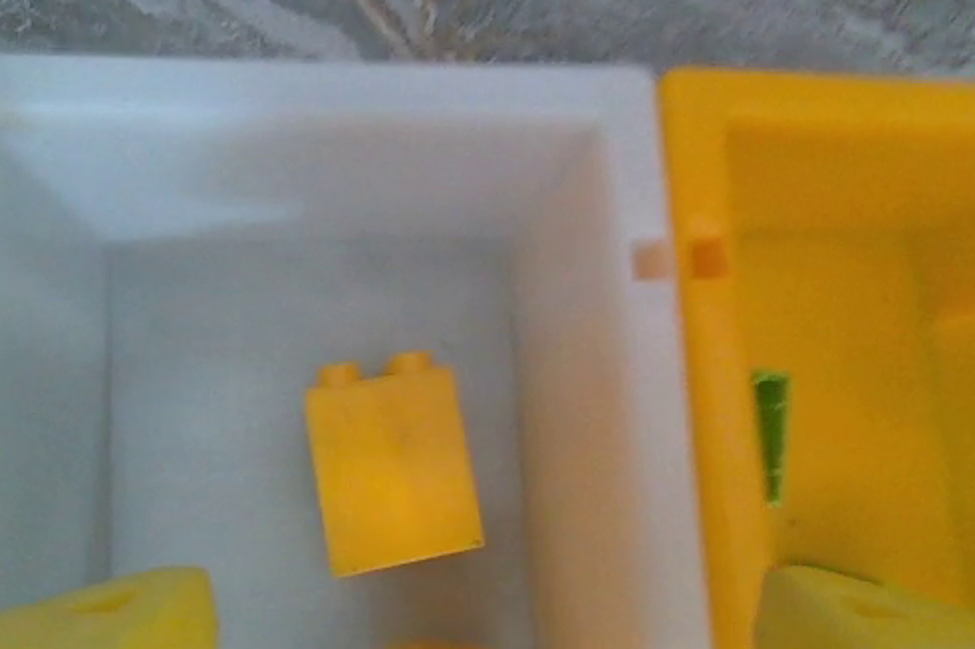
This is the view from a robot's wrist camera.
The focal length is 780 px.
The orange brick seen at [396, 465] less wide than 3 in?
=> Yes.
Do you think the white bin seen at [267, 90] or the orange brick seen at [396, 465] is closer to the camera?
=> The white bin.
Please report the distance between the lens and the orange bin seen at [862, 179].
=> Approximately 6.7 in.
